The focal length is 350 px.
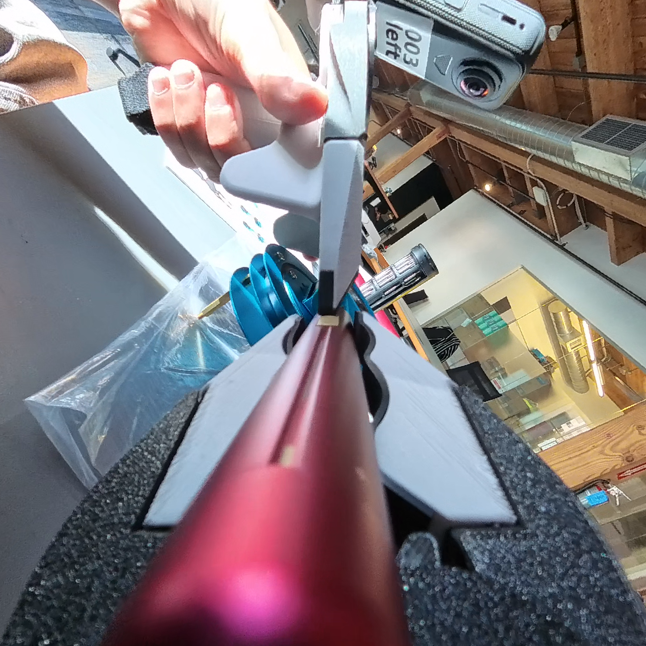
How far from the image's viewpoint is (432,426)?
79 mm

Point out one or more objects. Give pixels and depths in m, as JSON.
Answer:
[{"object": "blue assembly", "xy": [273, 292], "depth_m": 0.195}, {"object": "screwdriver", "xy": [277, 500], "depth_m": 0.047}]

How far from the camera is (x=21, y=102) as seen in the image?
26.0cm

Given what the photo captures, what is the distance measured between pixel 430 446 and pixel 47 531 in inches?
4.92

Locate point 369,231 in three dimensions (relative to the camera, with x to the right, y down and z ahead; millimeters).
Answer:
(457, -836, 3399)

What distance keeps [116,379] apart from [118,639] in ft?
0.473

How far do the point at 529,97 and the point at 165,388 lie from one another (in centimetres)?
560.4

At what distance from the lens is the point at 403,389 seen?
9.1 cm

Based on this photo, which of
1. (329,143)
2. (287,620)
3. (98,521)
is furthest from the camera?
(329,143)

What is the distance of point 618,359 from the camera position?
398.1 centimetres

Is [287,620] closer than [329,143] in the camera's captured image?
Yes

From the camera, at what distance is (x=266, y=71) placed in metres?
0.147

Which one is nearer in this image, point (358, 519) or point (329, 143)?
point (358, 519)

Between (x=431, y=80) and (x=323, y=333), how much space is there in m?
0.180

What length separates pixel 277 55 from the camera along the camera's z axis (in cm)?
14.9

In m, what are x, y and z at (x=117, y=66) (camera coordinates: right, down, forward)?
(-1.406, -1.743, 2.655)

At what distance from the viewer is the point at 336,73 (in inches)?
5.67

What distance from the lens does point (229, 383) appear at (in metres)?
0.096
